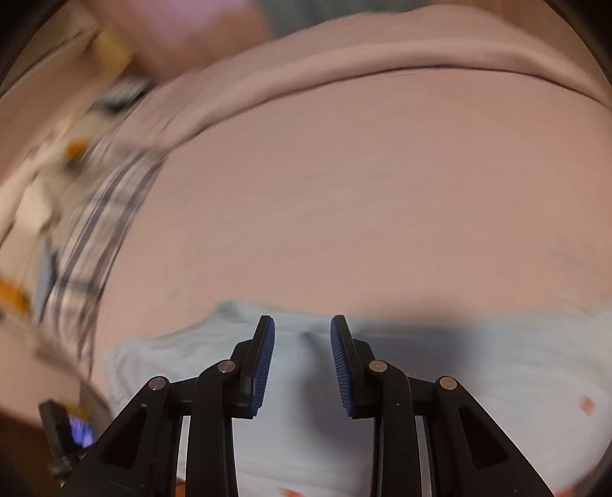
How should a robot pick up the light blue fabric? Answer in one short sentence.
Pinch a raised fold or an edge of the fabric and lift it gently.

What depth does the camera see the spot at 327,282 at? Use a full sentence.
Looking through the camera, the spot at 327,282 is about 0.214m away.

Compute the depth of the spot at 276,307 in camera coordinates. Use a full sentence.
The estimated depth of the spot at 276,307 from the camera is 0.222m.

Looking from the camera, how much further away is the spot at 358,191 than the spot located at 459,363? Use a full sentence.
With the spot located at 459,363 set to zero depth, the spot at 358,191 sits at 0.115m.

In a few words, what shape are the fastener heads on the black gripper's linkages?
Round

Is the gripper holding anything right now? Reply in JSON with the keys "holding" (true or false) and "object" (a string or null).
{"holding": false, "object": null}

